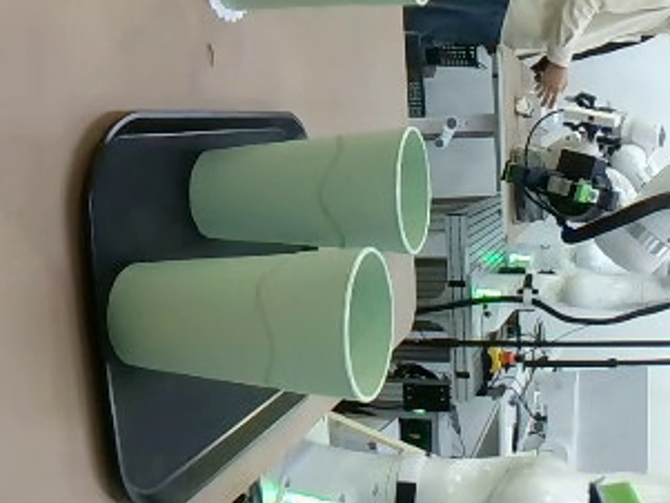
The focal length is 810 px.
The distance from the camera to pixel (464, 441) is 2563 mm.
Looking through the camera, pixel (132, 272) is about 475 mm away.
In the depth comparison of pixel (74, 332) and pixel (159, 210), the closer one is pixel (74, 332).
The z-distance from the camera to pixel (412, 359) is 2533 mm.
From pixel (74, 332) to pixel (110, 470) it is 98 mm.
From the lens, pixel (96, 441) is about 476 mm away.
